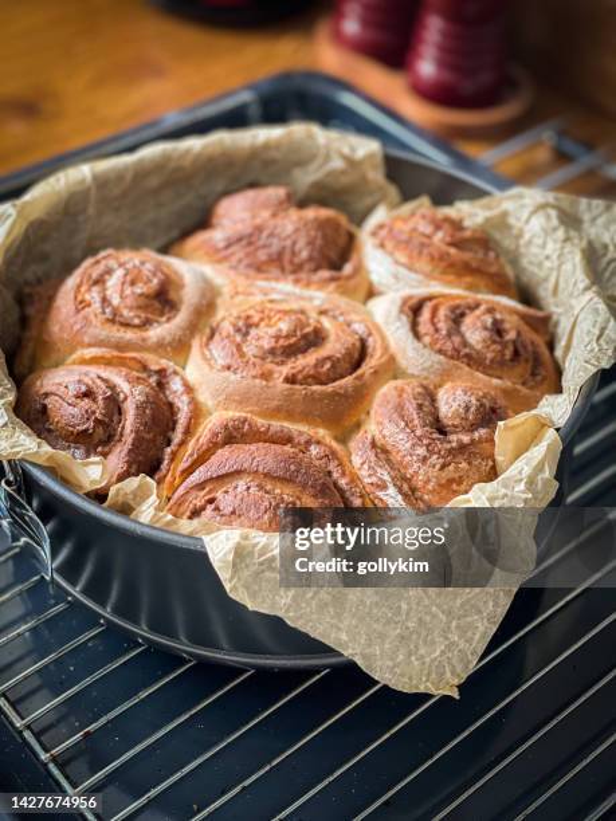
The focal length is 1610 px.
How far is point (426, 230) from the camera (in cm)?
72.7
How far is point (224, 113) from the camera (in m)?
0.863
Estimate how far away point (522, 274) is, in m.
0.734
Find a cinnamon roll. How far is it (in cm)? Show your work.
Pixel: (291, 358)
Edge pixels: (192, 353), (393, 364)
Apparent size = sqrt((393 - 192)^2 + (364 - 353)^2) = 201 px
Actual size ≈ 8.3 cm
Distance from the camera = focal length * actual size / apparent size = 1610 * 8.3 / 201 = 66.5 cm
